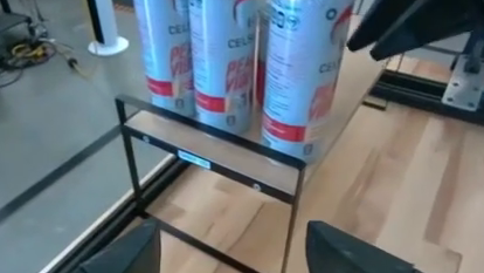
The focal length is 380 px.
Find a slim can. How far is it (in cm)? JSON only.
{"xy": [223, 5], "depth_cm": 28.8}
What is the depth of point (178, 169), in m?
0.551
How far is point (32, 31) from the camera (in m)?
3.007
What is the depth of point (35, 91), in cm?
240.9
